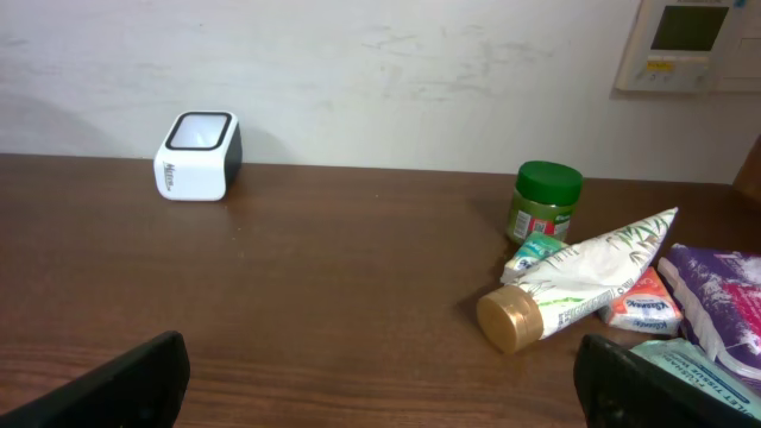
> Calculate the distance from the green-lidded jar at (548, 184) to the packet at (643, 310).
approx. 14.2 centimeters
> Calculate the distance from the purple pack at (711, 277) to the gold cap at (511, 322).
approx. 17.8 centimeters
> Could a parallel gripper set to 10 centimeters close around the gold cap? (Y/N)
Y
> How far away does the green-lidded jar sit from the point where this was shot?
approx. 39.6 centimeters
